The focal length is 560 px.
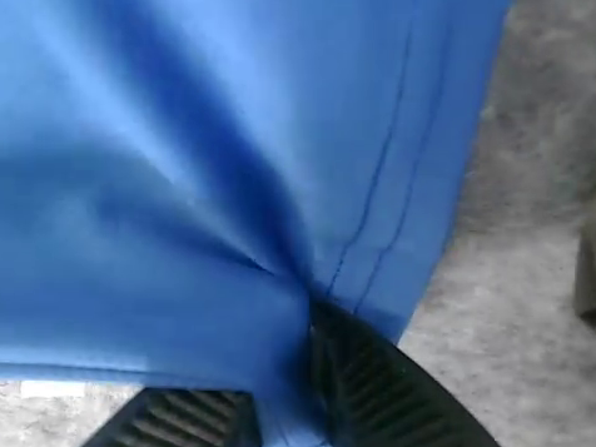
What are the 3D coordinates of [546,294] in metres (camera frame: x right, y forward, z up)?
(0.059, 0.130, -0.017)

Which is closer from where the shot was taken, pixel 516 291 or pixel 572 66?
pixel 572 66

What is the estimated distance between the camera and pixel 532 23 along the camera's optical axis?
94mm

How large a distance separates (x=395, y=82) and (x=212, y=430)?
6.6 centimetres

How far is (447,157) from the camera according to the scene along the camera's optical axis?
106 millimetres

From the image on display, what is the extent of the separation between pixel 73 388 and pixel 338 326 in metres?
0.101

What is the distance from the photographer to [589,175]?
10.9 cm

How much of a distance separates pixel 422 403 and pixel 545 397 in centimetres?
7.6

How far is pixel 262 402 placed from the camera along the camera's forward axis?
109 mm

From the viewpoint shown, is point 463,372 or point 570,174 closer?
point 570,174

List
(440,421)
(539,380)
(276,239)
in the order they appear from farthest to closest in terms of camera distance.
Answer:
(539,380) > (276,239) > (440,421)

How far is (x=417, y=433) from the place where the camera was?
0.090 meters

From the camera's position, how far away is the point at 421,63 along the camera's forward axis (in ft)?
0.313

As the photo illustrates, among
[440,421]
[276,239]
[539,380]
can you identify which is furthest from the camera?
[539,380]

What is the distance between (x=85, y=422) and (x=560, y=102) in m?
0.170

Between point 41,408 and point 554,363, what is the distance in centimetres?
15.6

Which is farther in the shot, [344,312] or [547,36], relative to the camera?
[344,312]

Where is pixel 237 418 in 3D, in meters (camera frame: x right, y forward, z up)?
(-0.010, 0.096, -0.033)

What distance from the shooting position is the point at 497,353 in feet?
0.474

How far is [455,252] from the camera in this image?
12.6 cm

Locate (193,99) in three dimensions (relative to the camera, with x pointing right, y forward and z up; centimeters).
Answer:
(-1.9, 10.8, 2.3)

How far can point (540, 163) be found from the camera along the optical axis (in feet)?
0.359

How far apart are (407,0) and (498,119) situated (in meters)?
0.030
